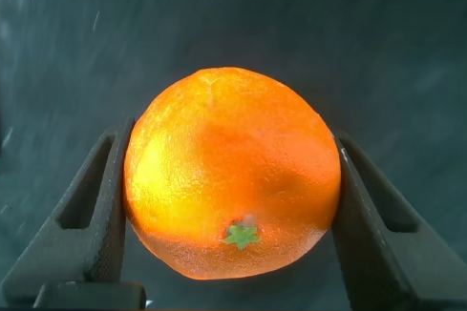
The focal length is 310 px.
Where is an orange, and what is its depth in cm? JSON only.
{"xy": [234, 176], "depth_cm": 8.2}
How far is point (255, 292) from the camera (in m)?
0.236
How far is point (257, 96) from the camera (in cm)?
9.1
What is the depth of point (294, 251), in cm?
9.8
